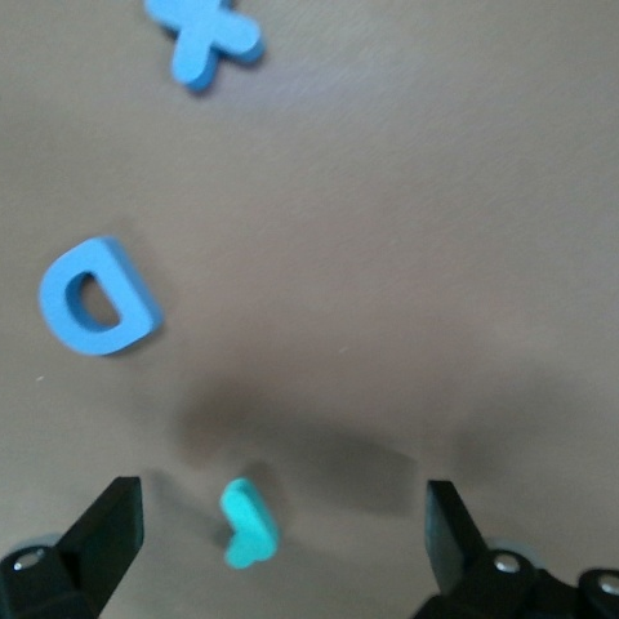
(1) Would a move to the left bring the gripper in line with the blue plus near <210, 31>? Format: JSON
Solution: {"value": true}
